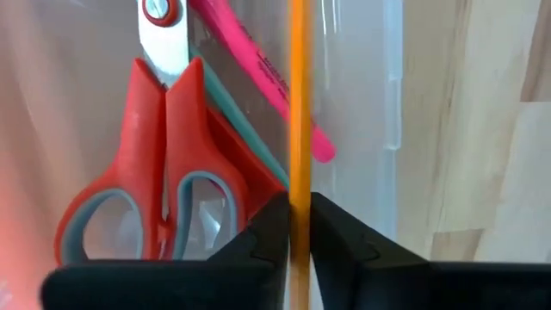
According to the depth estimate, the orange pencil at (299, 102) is 9.3 centimeters from the camera.
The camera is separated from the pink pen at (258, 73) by 10.4 centimeters.
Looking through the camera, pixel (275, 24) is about 11.1 centimeters away.
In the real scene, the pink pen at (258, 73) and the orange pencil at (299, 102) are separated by 2.2 centimeters, point to point.
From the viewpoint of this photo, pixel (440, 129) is 13.7 centimeters away.
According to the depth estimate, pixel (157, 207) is 9.6 centimeters from the camera.
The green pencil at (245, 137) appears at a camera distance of 10.7 centimeters.
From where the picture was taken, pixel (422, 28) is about 12.3 centimeters away.
